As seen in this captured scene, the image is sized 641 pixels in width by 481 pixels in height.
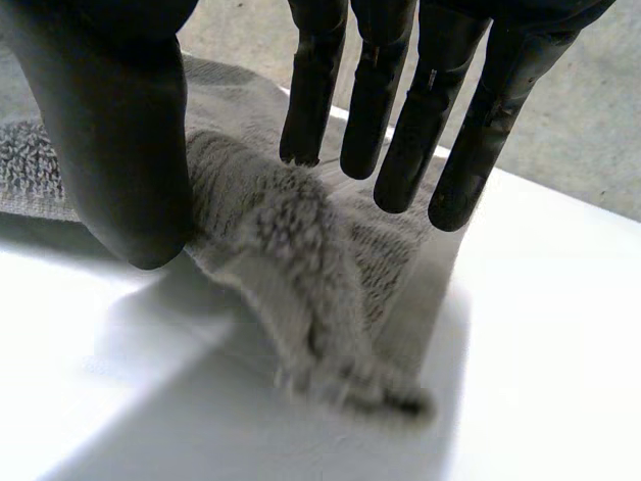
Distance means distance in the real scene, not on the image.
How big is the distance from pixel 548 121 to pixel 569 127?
2.5cm

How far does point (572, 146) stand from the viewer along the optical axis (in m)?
0.519

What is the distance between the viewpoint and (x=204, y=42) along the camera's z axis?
0.705 meters

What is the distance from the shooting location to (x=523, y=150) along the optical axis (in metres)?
0.545

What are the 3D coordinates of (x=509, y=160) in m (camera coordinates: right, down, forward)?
(0.263, -0.110, 0.555)

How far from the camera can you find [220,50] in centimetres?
69.6

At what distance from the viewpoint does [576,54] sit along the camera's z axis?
1.604ft

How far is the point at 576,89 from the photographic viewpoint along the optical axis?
0.499 metres

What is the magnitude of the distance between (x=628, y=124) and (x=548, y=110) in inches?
3.53

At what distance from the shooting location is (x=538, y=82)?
0.514 metres

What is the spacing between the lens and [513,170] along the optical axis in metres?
0.556

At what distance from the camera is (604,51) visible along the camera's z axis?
0.477 metres

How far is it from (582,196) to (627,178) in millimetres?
52

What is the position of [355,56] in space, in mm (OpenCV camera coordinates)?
(53, -278, 604)

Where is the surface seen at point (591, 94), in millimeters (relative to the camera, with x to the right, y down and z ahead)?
(337, -181, 494)
